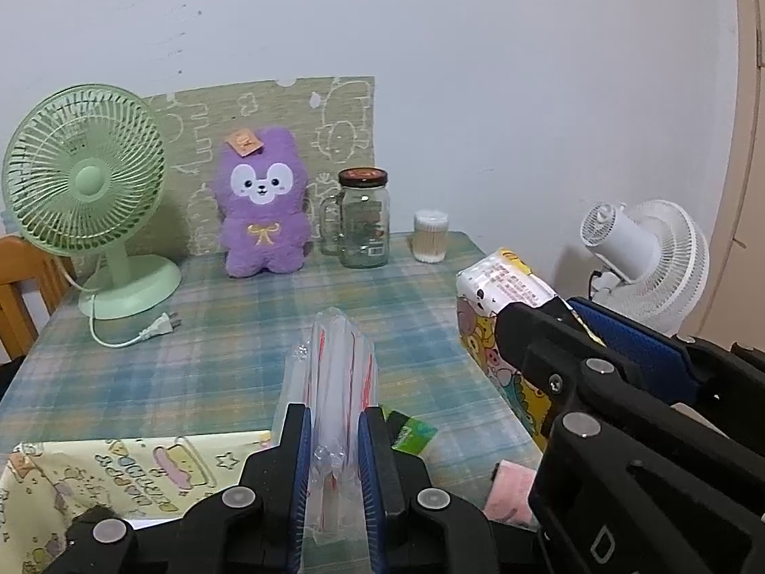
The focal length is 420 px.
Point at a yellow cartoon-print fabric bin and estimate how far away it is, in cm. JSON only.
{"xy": [148, 479], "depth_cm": 24.9}
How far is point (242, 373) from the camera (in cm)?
43.9
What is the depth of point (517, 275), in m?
0.132
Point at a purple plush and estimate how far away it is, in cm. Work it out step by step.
Location: (258, 189)
Endpoints: (256, 151), (269, 269)
Size in the image = √((269 - 256)² + (269 - 151)²) = 119 px
Real size ≈ 17.9 cm
Depth = focal length × real size / size in the image = 420 × 17.9 / 119 = 63.2 cm
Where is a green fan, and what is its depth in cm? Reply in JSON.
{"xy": [84, 162], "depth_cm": 39.4}
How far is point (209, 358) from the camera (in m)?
0.464
